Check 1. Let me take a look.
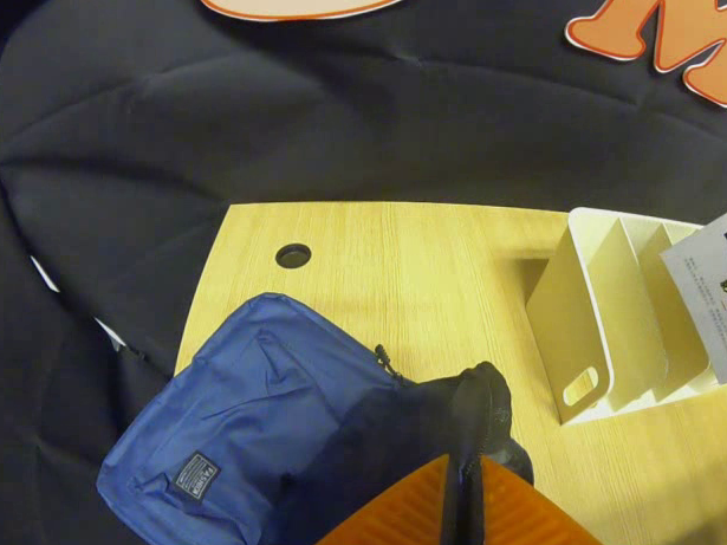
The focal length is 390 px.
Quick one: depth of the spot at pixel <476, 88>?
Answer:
around 44.9 cm
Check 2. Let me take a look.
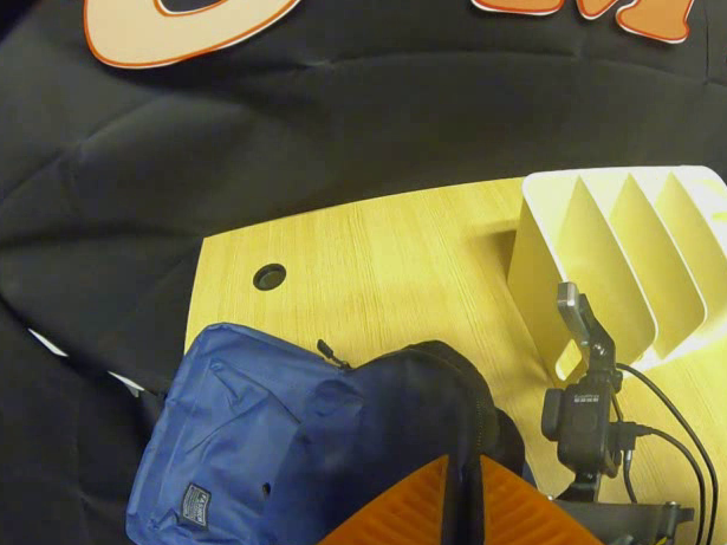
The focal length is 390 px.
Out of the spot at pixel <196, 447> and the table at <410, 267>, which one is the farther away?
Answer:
the table at <410, 267>
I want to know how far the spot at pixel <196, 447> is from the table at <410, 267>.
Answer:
around 42.5 cm
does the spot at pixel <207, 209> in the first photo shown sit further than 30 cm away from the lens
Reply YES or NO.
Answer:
YES
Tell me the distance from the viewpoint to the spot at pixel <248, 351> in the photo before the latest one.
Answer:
around 36.4 cm
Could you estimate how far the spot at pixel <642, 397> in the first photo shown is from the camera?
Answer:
around 41.4 cm
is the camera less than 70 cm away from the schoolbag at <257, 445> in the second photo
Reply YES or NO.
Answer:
YES
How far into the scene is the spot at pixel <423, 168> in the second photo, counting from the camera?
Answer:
around 62.2 cm
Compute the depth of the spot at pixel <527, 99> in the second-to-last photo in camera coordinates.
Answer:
around 45.5 cm
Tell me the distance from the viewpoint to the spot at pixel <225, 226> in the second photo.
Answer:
around 68.6 cm
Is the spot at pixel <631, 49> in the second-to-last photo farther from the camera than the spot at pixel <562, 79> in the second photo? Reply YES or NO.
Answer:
NO
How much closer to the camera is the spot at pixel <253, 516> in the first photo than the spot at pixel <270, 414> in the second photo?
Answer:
9.0 cm
